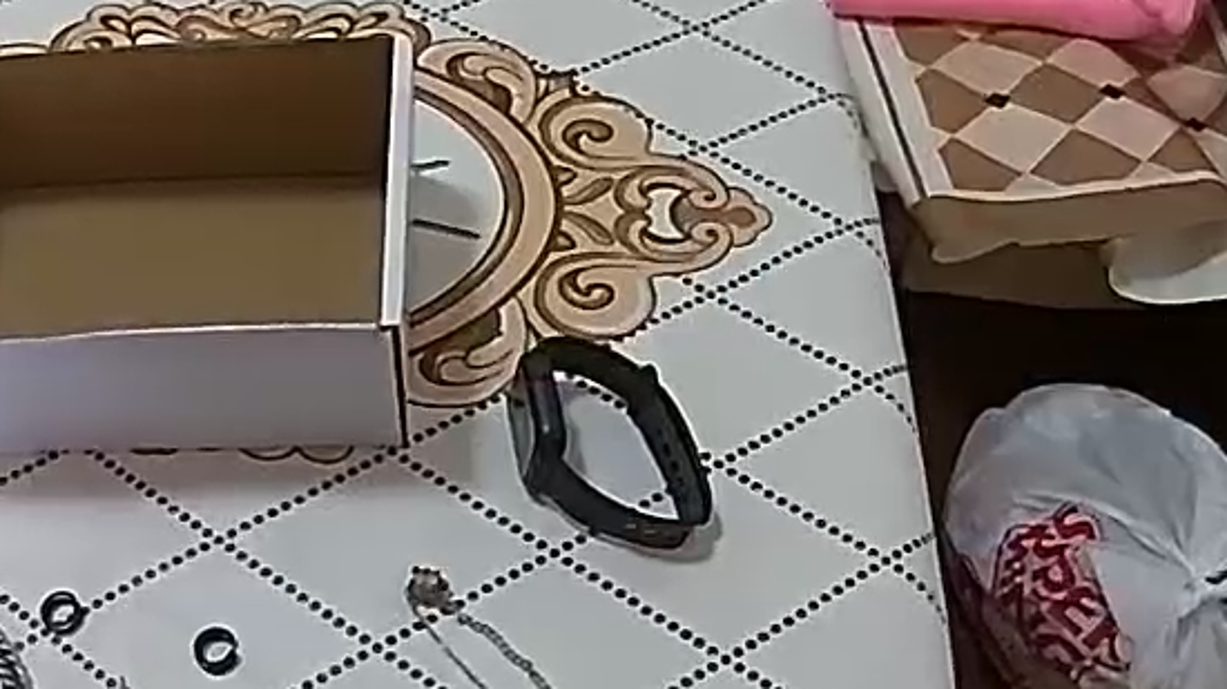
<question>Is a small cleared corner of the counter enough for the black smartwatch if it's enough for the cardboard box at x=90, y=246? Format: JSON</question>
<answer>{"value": "yes"}</answer>
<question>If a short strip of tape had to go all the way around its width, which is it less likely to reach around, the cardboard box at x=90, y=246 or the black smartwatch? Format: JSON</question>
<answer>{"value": "the cardboard box"}</answer>
